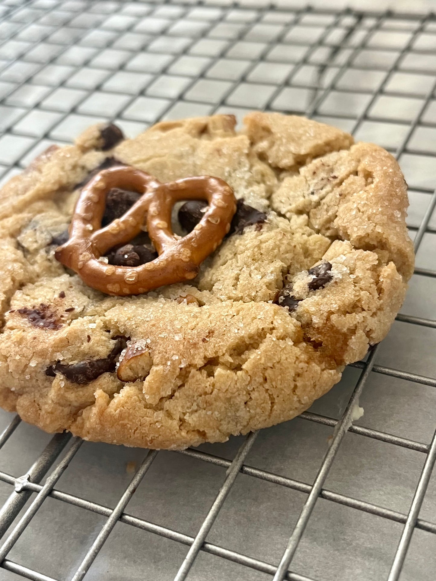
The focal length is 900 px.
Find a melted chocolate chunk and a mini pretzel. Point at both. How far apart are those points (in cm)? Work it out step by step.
Melted chocolate chunk: pixel (89, 365), depth ≈ 17.9 cm
Mini pretzel: pixel (157, 228), depth ≈ 19.1 cm
Difference across the image ≈ 3.1 cm
Depth difference = 19.1 − 17.9 = 1.2 cm
Total distance = √(difference across the image² + depth difference²) = √(3.1² + 1.2²) = 3.3 cm
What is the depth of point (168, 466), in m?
0.186
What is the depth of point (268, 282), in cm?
18.4
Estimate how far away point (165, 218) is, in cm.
19.4
